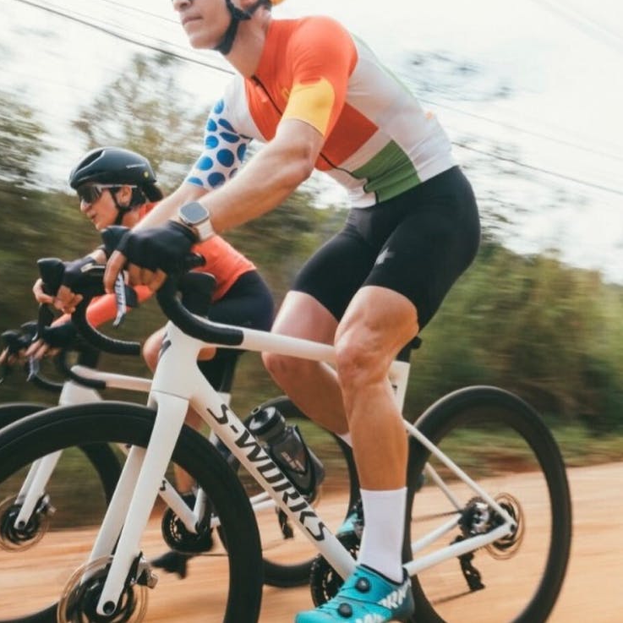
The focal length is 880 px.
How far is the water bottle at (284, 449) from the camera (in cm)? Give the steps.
Endpoints: (253, 410), (319, 492)
Actual size ≈ 32.3 cm
Size in pixels = √((319 − 253)² + (492 − 410)²) = 105 px
Distance = focal length × actual size / size in pixels = 880 × 32.3 / 105 = 270.7 cm
